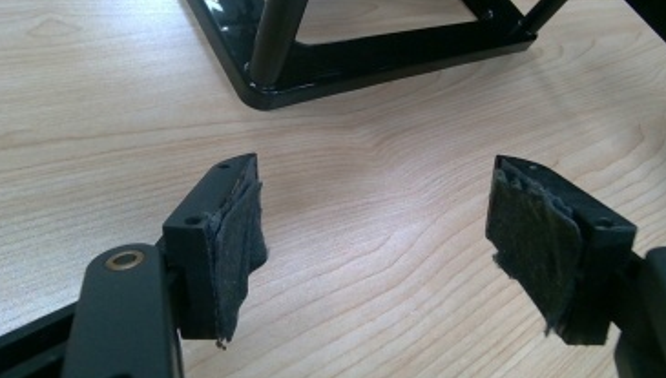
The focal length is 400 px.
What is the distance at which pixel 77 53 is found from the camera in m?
0.180

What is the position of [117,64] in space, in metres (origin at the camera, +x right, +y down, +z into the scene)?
(-0.102, -0.059, 0.185)

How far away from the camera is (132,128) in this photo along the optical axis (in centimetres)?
17.3

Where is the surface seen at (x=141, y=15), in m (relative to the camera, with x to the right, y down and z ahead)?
(-0.100, -0.090, 0.204)

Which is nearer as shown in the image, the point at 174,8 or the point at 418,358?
the point at 418,358

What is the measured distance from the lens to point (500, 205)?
0.327 feet

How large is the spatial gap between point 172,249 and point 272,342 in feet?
0.313

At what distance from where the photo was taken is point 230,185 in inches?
3.33

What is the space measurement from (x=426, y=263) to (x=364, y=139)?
7.4 cm

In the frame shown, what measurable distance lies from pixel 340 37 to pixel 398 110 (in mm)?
62

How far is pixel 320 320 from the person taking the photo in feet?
0.535

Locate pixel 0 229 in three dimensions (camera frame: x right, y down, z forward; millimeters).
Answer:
(-116, 14, 138)

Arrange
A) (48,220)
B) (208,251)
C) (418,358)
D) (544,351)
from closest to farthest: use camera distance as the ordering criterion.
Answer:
(208,251), (48,220), (418,358), (544,351)

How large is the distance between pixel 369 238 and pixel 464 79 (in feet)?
0.508

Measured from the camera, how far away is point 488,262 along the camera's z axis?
208mm

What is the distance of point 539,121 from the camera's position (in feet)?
0.945

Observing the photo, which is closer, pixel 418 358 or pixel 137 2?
pixel 418 358

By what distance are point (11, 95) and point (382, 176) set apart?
16.8 centimetres

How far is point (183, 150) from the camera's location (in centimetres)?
17.7

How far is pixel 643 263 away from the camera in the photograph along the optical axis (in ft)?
0.217

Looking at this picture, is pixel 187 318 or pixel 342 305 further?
pixel 342 305

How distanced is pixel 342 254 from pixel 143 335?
13.2cm

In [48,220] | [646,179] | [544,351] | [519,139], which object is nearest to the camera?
[48,220]
